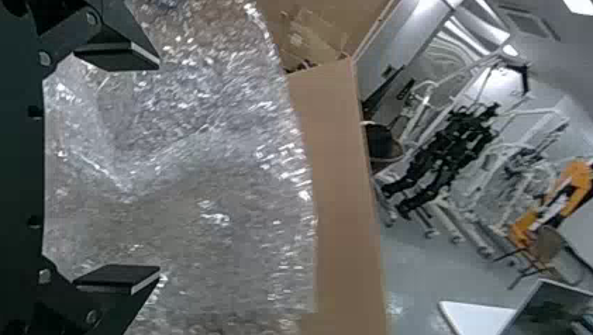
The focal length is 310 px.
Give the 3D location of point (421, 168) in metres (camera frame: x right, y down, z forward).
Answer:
(1.190, 0.007, 2.892)

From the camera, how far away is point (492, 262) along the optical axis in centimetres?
372.9

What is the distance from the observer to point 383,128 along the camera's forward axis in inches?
79.78

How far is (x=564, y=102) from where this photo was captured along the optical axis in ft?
17.633

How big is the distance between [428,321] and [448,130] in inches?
63.04

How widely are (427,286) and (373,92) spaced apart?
3506mm

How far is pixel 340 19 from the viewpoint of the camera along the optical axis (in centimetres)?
350.6

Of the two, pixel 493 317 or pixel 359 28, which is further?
pixel 359 28

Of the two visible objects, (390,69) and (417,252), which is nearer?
(417,252)

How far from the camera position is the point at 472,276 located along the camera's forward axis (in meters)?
3.084

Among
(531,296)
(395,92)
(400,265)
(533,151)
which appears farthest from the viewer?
(395,92)

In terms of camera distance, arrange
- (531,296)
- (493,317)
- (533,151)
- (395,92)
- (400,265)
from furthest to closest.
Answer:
(395,92), (533,151), (400,265), (493,317), (531,296)

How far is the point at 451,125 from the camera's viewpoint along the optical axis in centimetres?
270.1

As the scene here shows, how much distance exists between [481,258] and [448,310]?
3.425m

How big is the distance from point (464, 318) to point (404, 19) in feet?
16.023

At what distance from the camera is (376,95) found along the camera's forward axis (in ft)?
16.481

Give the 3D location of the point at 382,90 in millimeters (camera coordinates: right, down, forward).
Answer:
(1406, -1260, 4989)

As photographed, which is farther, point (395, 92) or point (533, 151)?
point (395, 92)

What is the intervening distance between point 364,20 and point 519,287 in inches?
143.52

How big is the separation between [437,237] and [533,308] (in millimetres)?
2875

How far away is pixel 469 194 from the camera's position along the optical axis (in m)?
4.624

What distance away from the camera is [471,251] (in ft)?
11.784

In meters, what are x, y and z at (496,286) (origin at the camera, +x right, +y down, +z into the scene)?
(2.128, 1.269, 3.211)
